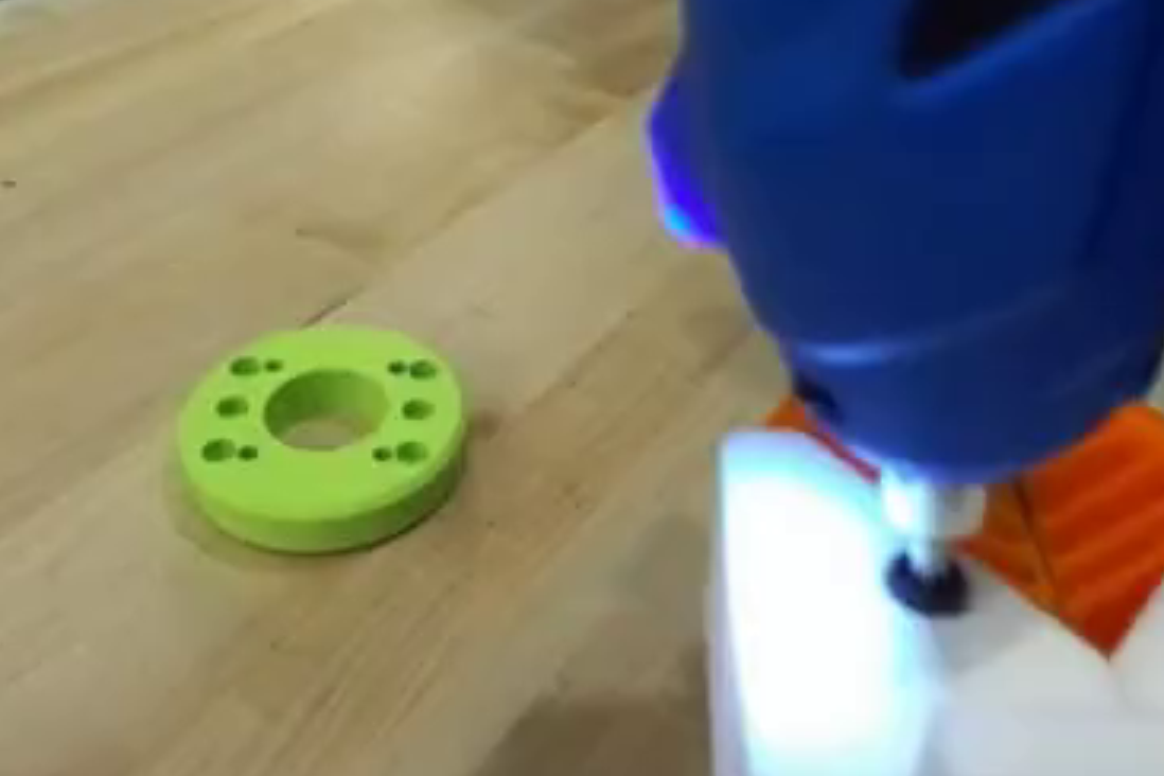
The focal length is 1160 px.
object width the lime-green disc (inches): 3
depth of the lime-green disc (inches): 15
